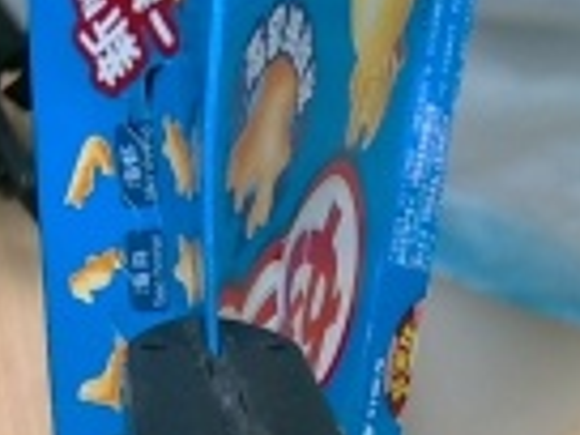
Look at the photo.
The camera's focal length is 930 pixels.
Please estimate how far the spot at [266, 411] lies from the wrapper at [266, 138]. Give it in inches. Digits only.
1.7
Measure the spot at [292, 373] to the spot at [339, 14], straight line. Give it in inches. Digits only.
1.9
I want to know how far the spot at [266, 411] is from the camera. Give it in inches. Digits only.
3.6
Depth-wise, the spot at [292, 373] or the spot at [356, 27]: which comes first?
spot at [292, 373]
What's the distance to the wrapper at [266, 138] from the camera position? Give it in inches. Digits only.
4.9
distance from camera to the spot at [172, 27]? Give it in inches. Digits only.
4.3
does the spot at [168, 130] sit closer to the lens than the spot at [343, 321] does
Yes
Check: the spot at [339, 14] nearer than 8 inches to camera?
Yes
